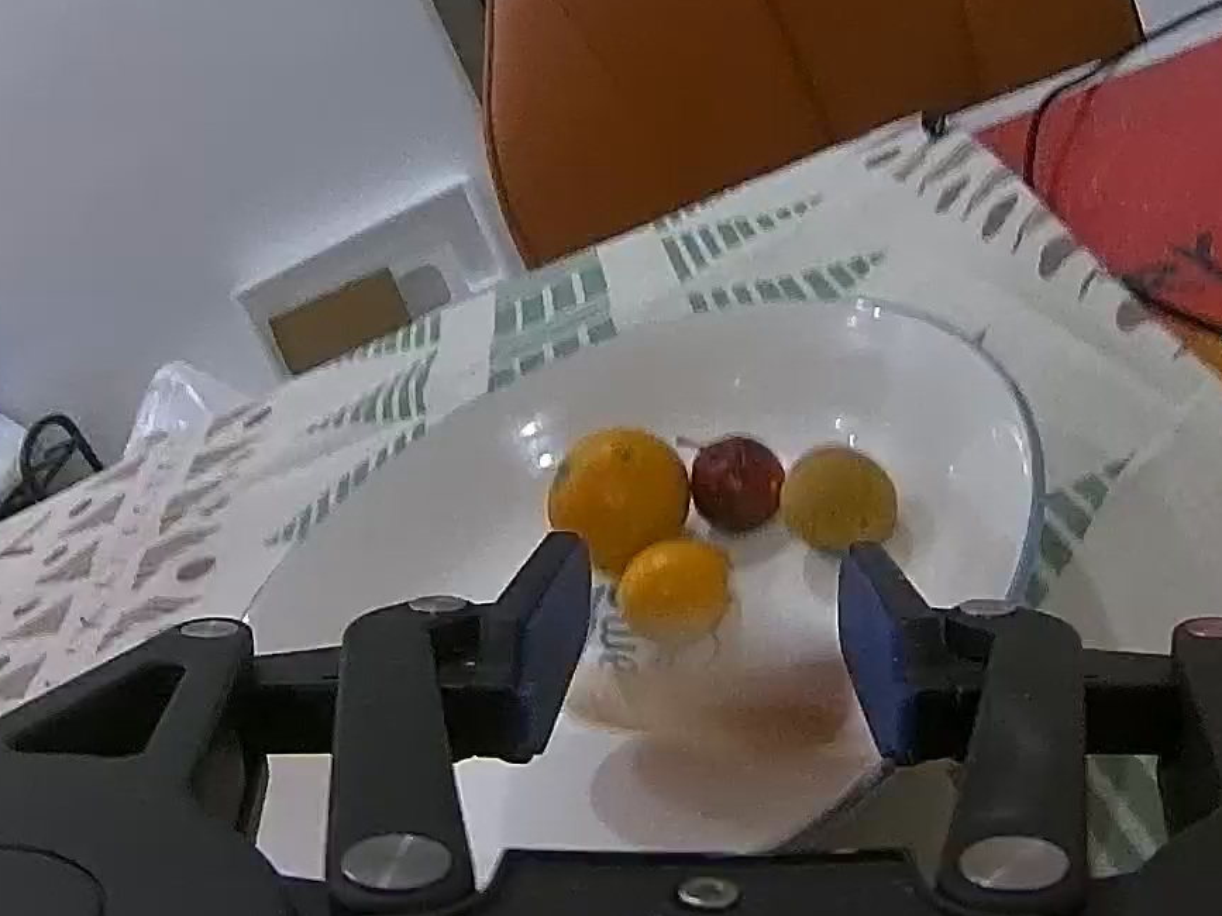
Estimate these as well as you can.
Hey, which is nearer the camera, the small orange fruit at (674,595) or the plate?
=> plate
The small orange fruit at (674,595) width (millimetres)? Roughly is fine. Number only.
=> 26
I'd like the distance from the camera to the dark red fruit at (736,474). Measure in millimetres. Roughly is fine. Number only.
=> 264
